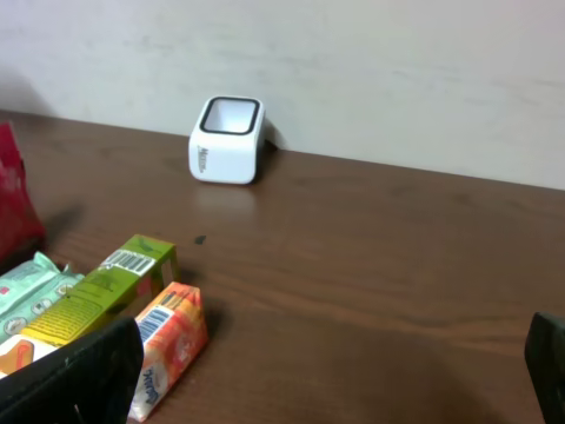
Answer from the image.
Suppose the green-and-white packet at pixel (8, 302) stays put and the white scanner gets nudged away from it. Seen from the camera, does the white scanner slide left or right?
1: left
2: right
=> 2
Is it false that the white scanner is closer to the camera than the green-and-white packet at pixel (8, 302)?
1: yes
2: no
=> 1
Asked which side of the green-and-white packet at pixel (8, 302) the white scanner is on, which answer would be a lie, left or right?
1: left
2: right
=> 1
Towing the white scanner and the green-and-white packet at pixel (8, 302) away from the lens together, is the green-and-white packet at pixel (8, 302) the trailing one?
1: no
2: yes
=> 2
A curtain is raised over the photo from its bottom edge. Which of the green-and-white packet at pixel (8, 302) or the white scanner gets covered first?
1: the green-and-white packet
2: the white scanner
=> 1
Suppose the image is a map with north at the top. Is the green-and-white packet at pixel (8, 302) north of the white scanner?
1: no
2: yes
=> 1
